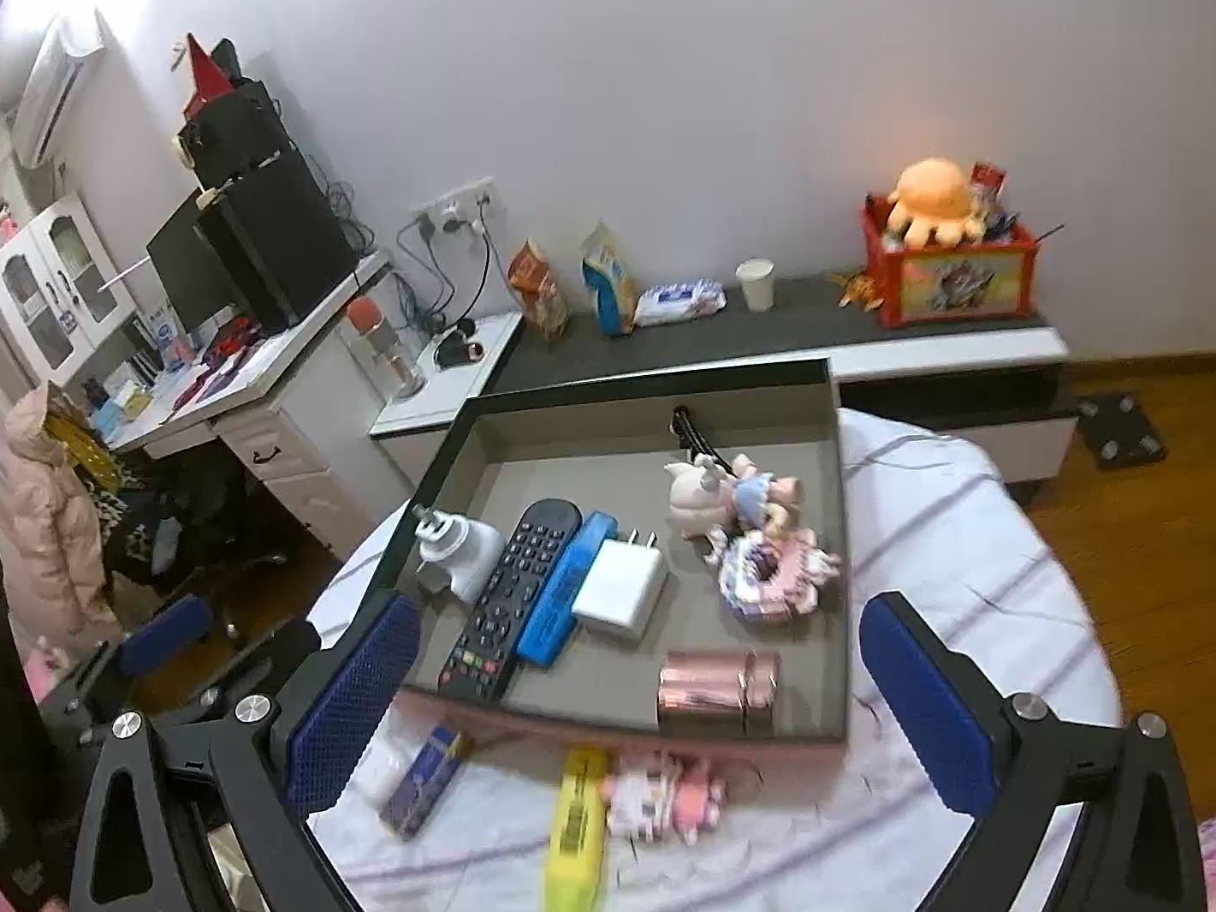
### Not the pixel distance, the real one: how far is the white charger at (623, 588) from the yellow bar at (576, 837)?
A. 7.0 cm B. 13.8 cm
B.

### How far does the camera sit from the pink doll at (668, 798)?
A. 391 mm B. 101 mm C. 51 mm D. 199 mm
D.

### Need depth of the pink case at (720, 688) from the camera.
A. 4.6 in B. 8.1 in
B.

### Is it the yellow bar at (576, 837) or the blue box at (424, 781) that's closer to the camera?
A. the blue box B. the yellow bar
B.

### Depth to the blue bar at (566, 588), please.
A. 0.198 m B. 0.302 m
B.

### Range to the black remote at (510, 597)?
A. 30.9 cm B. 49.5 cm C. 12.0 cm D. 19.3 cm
A.

